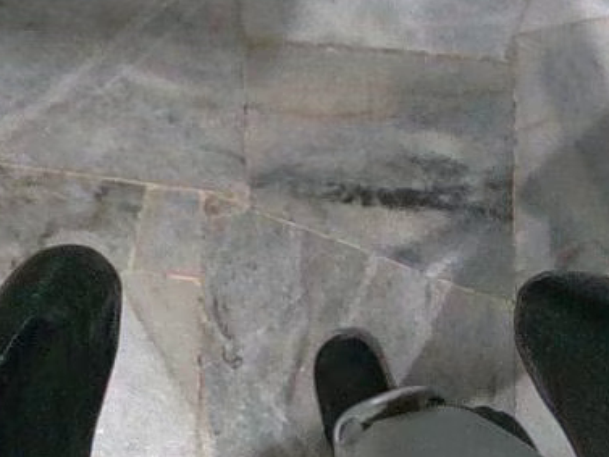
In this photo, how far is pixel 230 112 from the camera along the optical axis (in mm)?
650

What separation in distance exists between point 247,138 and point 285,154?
4.1 cm

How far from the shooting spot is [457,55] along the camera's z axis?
0.649 metres

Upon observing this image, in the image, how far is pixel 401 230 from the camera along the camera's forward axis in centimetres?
63.0

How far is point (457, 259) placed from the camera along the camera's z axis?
62.5 cm

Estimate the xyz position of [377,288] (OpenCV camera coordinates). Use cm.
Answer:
(6.8, 5.8, 62.4)

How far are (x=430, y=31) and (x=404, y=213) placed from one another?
0.604ft

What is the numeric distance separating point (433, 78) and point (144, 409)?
1.412ft

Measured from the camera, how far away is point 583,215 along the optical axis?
627 millimetres

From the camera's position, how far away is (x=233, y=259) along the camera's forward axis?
0.634m

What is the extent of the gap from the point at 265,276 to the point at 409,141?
0.192m

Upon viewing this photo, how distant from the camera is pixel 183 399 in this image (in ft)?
2.040

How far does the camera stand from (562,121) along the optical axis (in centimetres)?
63.9

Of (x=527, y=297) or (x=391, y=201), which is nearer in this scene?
(x=527, y=297)

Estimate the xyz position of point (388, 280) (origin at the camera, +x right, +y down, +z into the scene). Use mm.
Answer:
(79, 50, 624)

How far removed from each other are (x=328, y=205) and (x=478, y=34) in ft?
0.739

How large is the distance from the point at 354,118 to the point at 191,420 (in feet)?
1.098

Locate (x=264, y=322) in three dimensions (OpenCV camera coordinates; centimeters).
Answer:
(-4.1, 9.2, 62.6)

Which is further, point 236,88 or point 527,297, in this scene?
point 236,88

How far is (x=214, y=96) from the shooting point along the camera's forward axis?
653 millimetres

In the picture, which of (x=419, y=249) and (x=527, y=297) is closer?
(x=527, y=297)
